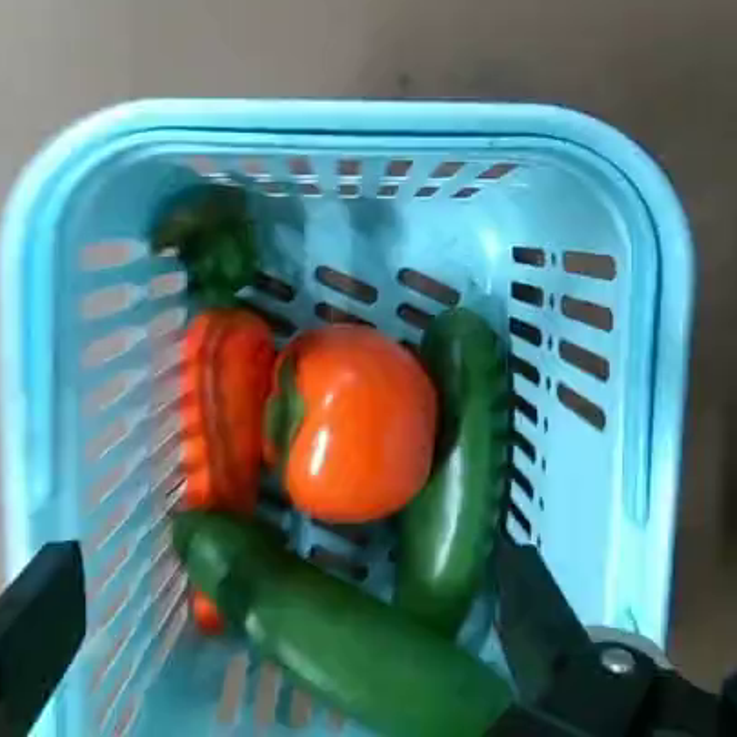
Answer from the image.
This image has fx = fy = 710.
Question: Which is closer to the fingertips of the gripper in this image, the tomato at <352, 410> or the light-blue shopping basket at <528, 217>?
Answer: the tomato

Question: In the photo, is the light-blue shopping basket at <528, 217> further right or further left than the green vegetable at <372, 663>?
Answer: right

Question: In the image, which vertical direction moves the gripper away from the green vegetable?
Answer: up

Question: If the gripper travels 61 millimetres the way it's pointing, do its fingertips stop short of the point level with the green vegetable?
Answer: yes

